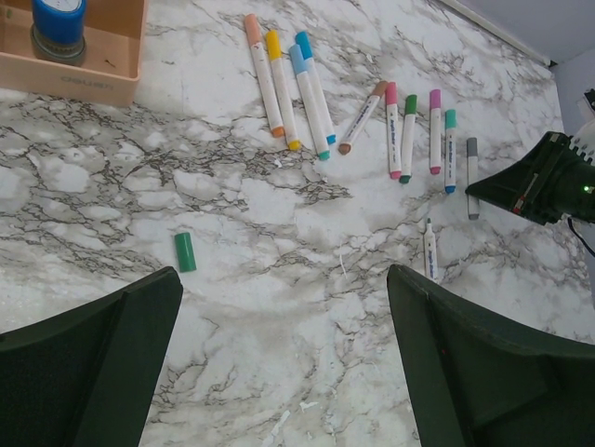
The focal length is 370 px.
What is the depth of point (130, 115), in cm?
28.6
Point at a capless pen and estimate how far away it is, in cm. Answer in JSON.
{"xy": [430, 250], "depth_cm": 43.3}
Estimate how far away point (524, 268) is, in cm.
55.0
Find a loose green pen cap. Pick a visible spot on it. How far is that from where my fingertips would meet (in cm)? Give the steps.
Where the fingertips would meet: at (283, 273), depth ≈ 14.9 cm
Loose green pen cap: at (185, 251), depth ≈ 28.3 cm
Forward = object depth - fingertip depth = 28.3 - 14.9 = 13.4 cm
Right of the fingertips ≈ -8.2 cm
Down from the fingertips ≈ 0.0 cm
Total distance = sqrt(forward^2 + right^2 + down^2) = sqrt(13.4^2 + (-8.2)^2 + 0.0^2) = 15.7 cm
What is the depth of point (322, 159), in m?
0.376
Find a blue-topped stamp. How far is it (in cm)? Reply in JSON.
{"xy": [58, 23], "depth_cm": 21.8}
